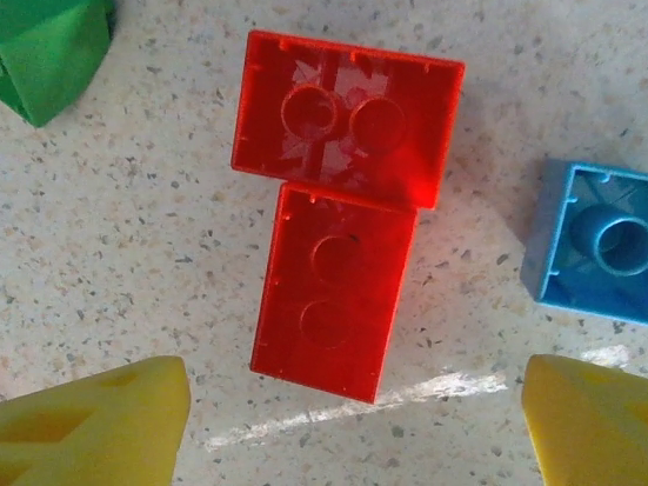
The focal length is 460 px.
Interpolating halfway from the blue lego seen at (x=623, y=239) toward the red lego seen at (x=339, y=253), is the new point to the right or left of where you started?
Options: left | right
left
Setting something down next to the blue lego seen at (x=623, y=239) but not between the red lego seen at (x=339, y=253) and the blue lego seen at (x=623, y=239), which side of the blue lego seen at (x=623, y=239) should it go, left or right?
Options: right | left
right
